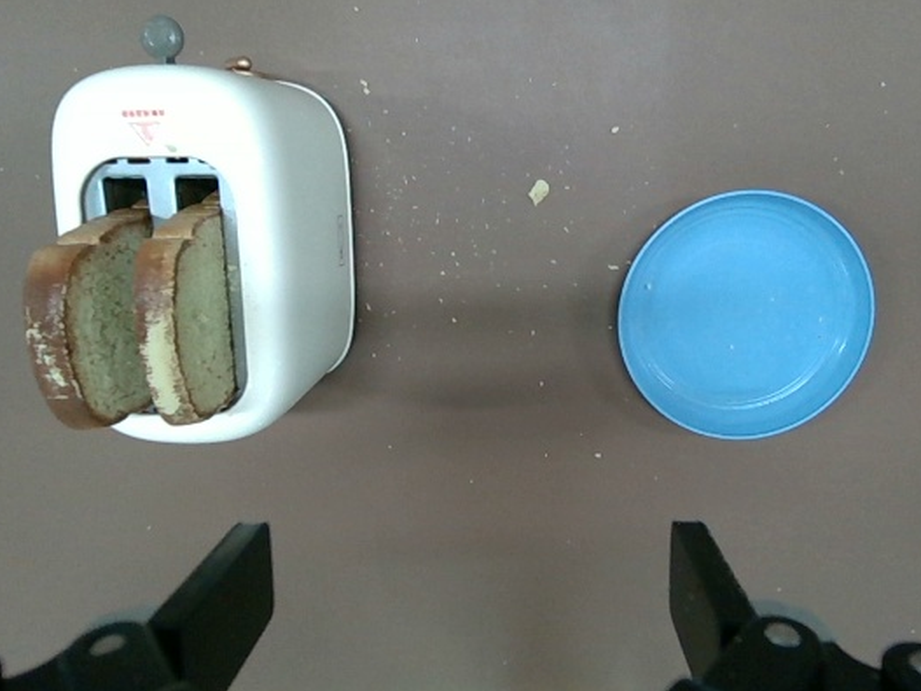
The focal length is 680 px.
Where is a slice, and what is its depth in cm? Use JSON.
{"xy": [81, 335], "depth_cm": 32.6}
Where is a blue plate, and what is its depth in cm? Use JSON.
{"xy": [748, 298], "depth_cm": 53.7}
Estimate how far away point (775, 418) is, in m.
0.545
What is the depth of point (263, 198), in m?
0.378
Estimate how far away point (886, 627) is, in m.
0.596
